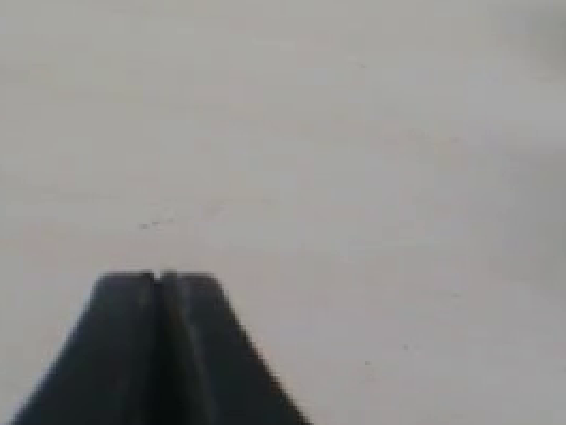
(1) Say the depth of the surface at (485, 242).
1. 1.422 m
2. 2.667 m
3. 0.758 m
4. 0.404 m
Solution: 4
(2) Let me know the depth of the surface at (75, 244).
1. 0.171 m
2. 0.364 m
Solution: 2
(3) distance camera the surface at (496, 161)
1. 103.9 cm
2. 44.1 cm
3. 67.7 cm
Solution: 2
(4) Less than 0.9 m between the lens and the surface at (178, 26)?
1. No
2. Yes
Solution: 2
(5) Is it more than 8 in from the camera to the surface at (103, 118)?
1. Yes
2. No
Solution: 1
